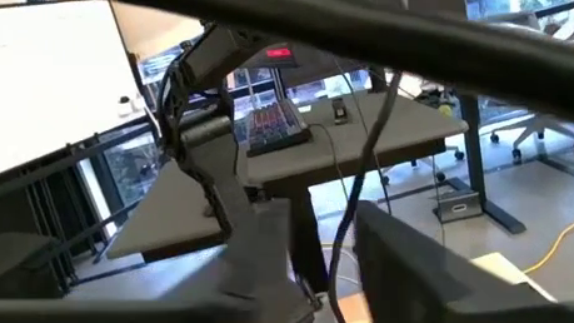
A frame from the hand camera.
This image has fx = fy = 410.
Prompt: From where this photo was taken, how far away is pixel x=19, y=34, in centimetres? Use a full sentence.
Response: The camera sees pixel x=19, y=34 at a depth of 227 cm.

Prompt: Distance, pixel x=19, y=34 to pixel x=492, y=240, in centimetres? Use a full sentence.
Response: In the real scene, pixel x=19, y=34 and pixel x=492, y=240 are separated by 281 cm, point to point.

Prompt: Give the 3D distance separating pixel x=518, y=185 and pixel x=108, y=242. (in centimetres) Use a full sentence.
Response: Pixel x=518, y=185 and pixel x=108, y=242 are 284 cm apart.

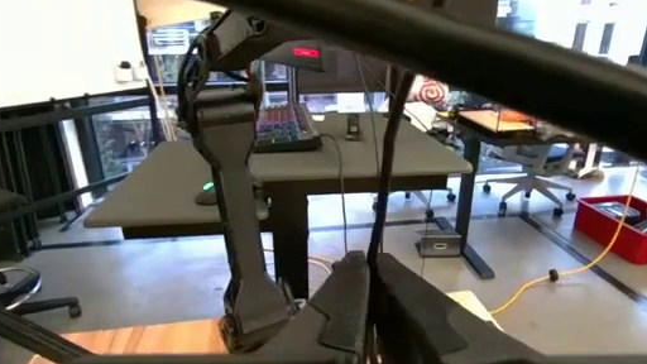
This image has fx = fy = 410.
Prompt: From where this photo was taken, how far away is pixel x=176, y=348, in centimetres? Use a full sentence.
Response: The camera sees pixel x=176, y=348 at a depth of 65 cm.

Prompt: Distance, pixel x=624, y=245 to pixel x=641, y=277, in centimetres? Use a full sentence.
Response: In the real scene, pixel x=624, y=245 and pixel x=641, y=277 are separated by 22 cm, point to point.

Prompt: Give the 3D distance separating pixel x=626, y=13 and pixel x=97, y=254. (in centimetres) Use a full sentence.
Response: Pixel x=626, y=13 and pixel x=97, y=254 are 441 cm apart.

